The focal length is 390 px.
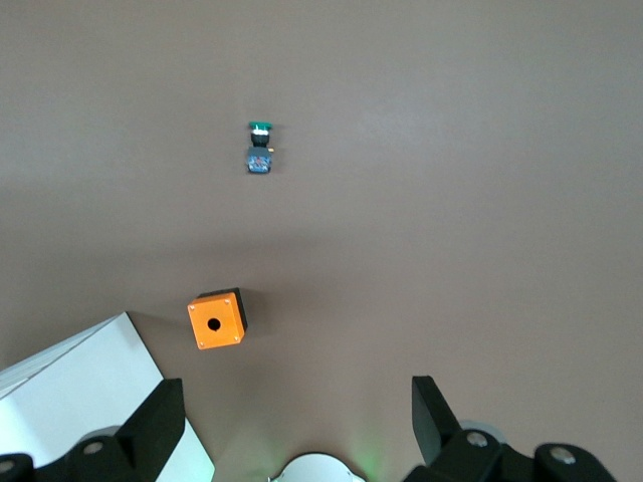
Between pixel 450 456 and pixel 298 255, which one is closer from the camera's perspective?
pixel 450 456

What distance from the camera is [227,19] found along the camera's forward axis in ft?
1.968

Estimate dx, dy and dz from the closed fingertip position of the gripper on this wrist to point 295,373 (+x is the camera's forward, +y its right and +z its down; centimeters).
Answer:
(54.8, -4.0, 18.0)

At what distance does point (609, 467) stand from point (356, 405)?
1.645ft

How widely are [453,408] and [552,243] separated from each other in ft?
1.136

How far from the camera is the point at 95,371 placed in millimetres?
553

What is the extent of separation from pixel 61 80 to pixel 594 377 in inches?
41.37

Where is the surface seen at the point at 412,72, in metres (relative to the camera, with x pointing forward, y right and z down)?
(0.610, 0.140, -0.268)

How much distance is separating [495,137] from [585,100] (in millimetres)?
149

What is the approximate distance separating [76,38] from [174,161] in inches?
9.38

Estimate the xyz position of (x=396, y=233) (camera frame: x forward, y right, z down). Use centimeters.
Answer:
(66.0, 12.3, -1.5)

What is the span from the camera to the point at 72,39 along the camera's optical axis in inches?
23.99

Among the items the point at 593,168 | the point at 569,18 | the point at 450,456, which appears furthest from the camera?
the point at 593,168

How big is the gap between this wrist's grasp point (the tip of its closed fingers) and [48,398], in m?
0.455

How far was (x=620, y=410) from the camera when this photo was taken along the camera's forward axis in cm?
71.5

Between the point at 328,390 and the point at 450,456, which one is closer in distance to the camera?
the point at 450,456

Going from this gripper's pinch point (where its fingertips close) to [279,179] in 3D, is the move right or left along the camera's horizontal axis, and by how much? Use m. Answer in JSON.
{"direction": "left", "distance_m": 0.062}

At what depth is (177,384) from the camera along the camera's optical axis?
0.144 metres

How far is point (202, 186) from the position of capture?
65.0 centimetres

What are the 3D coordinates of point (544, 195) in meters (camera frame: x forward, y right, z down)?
(0.643, 0.367, -0.079)

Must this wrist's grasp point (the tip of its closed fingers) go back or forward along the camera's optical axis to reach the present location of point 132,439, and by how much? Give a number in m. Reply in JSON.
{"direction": "back", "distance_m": 0.051}

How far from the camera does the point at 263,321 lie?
69.4 cm

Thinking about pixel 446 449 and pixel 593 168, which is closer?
pixel 446 449

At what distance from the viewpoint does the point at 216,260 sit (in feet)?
2.211

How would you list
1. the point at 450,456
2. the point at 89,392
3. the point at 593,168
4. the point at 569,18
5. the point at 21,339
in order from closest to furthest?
the point at 450,456 → the point at 89,392 → the point at 569,18 → the point at 593,168 → the point at 21,339

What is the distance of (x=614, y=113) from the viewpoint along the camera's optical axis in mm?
616

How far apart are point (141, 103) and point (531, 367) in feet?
2.676
